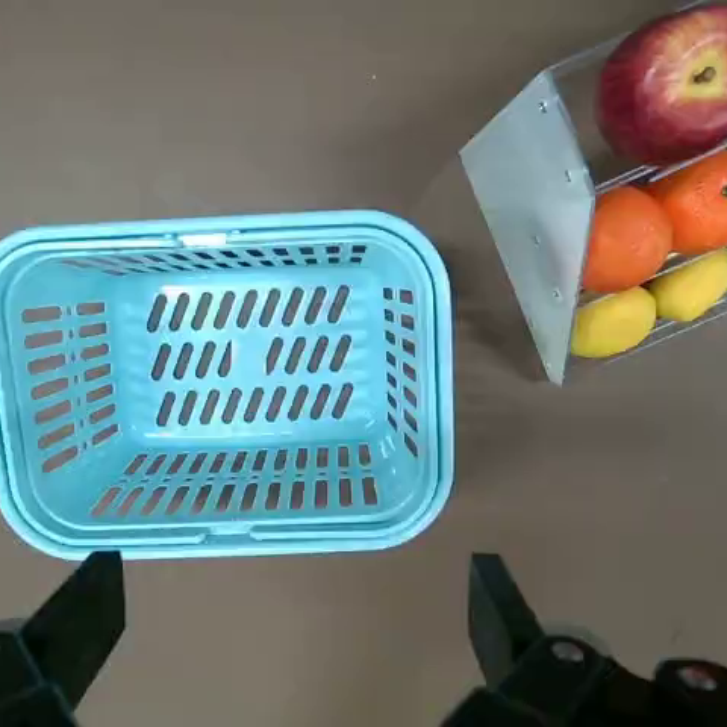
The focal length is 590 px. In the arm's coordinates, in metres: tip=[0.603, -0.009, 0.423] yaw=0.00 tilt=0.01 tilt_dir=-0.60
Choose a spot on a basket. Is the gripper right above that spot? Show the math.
Basket: at (217, 538)
Going straight down, the gripper lands at: (325, 366)
Gap right in the image ~ -0.075 m
Gap up in the image ~ -0.102 m
Image right, in the arm's axes = (cos(yaw), sin(yaw)) = (cos(0.00), sin(0.00)) = (1.000, 0.000)
Image up, in the arm's axes = (-sin(yaw), cos(yaw)) = (0.000, 1.000)
Move = gap right * image right + gap up * image up = -0.075 * (1.000, 0.000) + (-0.102) * (0.000, 1.000) = (-0.075, -0.102) m
New position = tip + move = (0.603, -0.009) + (-0.075, -0.102) = (0.528, -0.111) m
Length of the move = sqrt((-0.075)**2 + (-0.102)**2) = 0.127 m
Lined up (within 0.02 m)? 0.127 >= 0.02, so no
